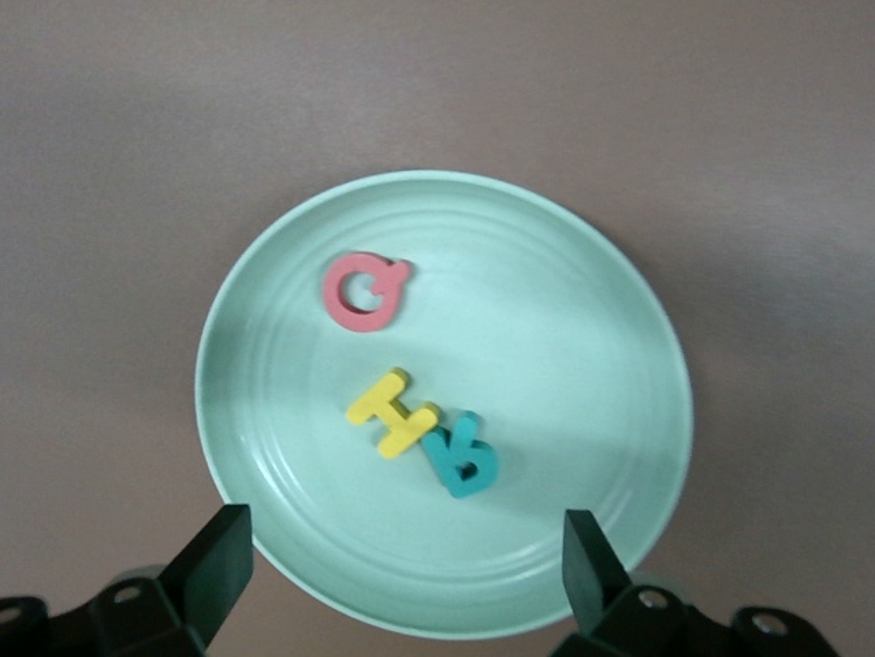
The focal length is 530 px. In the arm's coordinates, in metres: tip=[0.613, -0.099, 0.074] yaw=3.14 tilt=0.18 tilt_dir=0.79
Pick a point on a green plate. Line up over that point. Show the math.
Green plate: at (527, 325)
Spot straight below the gripper: (436, 447)
Error right in the image ≈ 0.037 m
Error up in the image ≈ 0.053 m
Image right, in the arm's axes = (cos(yaw), sin(yaw)) = (cos(3.14), sin(3.14)) = (-1.000, 0.002)
Image up, in the arm's axes = (-sin(yaw), cos(yaw)) = (-0.002, -1.000)
Move = error right × image right + error up × image up = 0.037 × (-1.000, 0.002) + 0.053 × (-0.002, -1.000) = (-0.037, -0.053) m
Target = tip + move = (0.613, -0.099) + (-0.037, -0.053) = (0.576, -0.152) m
Distance to move = √((-0.037)² + (-0.053)²) = 0.065 m
Lined up to begin with (within 0.02 m)? 0.065 ≥ 0.02, so no
